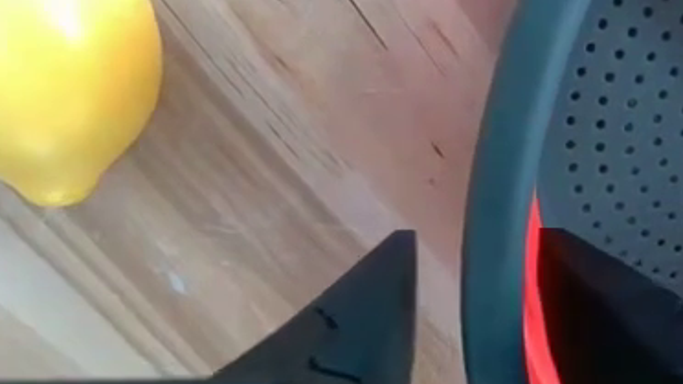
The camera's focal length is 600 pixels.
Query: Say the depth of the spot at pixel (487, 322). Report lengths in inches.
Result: 3.6 in
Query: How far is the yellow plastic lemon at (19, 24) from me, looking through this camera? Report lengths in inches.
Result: 4.7 in
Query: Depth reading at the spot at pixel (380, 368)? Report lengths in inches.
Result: 2.7 in
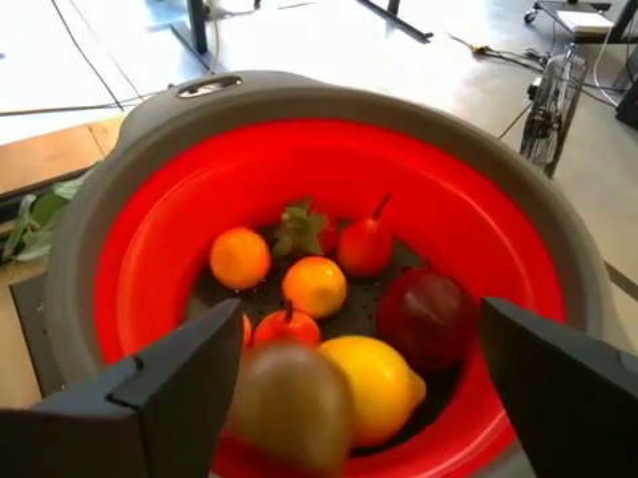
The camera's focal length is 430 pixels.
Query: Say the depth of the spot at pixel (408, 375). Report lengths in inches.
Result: 6.7 in
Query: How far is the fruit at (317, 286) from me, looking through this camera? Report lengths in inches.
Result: 8.2 in
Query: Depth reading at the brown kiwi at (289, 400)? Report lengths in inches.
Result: 5.6 in
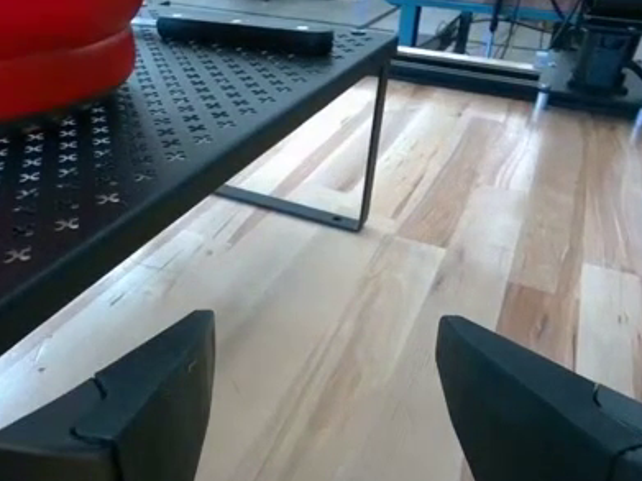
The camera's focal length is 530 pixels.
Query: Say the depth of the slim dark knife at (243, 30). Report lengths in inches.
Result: 12.0 in
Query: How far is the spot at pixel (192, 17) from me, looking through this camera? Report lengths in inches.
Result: 12.7 in
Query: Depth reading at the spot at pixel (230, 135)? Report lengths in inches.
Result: 7.7 in
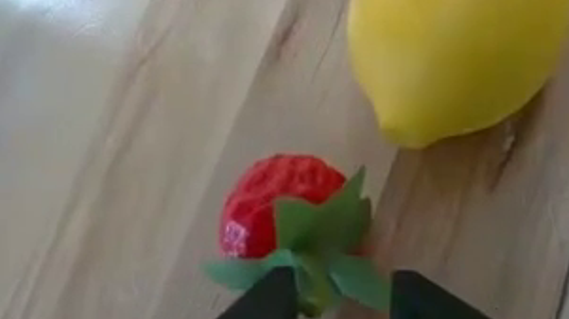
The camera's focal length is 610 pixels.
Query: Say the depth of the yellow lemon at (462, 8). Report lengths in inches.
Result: 4.6 in
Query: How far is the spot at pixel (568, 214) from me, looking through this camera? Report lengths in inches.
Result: 4.8 in
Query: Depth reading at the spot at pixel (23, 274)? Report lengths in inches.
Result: 6.4 in
